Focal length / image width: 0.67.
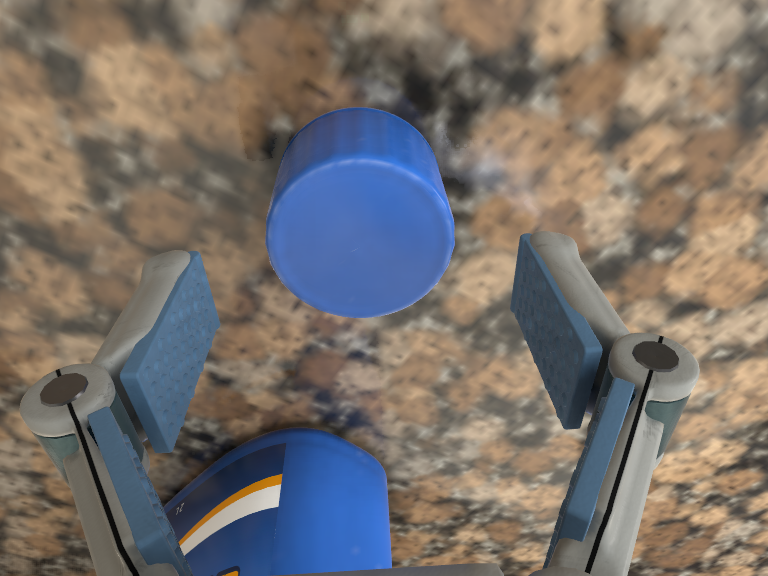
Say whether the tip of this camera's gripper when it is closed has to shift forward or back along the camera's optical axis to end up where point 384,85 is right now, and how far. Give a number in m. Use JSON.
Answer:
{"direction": "forward", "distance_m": 0.031}

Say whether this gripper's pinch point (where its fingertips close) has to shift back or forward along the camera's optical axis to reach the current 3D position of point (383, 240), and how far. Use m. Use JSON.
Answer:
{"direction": "forward", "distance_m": 0.019}

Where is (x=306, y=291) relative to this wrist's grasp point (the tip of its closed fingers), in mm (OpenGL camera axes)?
(-19, 0, -28)

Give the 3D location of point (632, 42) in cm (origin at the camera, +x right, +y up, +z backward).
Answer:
(7.7, 7.6, -16.3)

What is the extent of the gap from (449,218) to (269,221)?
0.169 feet

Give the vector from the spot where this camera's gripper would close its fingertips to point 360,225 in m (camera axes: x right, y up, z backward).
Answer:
(-0.002, 0.019, -0.015)

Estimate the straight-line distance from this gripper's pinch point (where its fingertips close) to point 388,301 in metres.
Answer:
0.033

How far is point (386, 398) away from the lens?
0.833 feet

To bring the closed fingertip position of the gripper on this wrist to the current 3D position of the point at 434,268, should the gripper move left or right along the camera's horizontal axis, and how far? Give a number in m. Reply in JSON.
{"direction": "right", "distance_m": 0.021}

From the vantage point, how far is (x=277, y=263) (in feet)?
0.518

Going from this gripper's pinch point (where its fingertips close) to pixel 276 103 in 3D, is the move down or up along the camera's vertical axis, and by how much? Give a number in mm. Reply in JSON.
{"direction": "up", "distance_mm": 61}

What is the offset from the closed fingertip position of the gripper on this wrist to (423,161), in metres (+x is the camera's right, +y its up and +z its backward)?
(0.017, 0.038, -0.019)

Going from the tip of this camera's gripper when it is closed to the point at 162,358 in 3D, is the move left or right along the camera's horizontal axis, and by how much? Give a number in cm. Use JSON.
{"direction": "left", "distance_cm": 4.1}

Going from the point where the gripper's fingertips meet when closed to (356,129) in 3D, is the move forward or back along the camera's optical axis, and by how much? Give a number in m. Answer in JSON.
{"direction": "forward", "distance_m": 0.019}

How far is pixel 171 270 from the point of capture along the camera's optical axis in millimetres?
124

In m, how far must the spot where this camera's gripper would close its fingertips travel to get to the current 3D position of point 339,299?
0.032

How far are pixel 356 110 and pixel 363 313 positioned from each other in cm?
6.5

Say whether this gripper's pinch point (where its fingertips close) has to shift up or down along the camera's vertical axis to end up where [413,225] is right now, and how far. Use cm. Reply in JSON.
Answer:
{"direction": "up", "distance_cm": 1.9}

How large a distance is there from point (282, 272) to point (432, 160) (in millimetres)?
60

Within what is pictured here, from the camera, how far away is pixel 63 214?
0.619 ft
